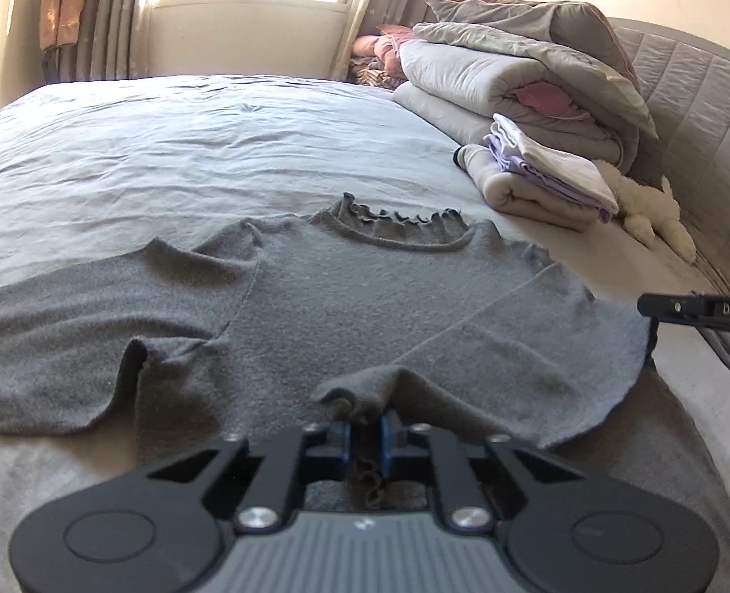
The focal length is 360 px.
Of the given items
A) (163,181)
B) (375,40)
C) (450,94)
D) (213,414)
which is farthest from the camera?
(375,40)

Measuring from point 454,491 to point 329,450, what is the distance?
0.135 ft

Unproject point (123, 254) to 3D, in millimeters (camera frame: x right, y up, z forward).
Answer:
(-178, 35, 226)

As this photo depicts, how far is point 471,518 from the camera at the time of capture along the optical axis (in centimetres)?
6.0

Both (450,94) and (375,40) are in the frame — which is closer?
(450,94)

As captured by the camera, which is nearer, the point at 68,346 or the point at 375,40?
the point at 68,346

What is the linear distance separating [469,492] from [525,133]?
810 millimetres

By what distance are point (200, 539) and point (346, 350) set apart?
0.153 meters

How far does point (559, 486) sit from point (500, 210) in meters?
0.459

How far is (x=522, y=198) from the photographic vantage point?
0.463 m

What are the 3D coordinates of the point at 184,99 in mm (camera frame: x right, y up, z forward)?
(-432, 489, 713)

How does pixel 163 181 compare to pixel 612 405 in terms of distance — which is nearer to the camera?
pixel 612 405

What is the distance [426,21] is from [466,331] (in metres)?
2.580

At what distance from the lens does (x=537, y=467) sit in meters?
0.082

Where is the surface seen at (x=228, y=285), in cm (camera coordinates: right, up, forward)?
(-8.6, 0.8, 21.9)

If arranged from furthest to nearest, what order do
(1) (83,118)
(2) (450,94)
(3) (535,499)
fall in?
(2) (450,94) > (1) (83,118) > (3) (535,499)

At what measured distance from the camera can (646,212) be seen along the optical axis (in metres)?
0.590

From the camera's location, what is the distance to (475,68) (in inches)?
27.59

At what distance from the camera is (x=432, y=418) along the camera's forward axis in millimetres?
160

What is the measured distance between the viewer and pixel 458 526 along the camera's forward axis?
58mm

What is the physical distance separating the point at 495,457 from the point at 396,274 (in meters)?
0.197

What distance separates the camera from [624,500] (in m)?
0.055

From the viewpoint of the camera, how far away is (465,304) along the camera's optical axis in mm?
263
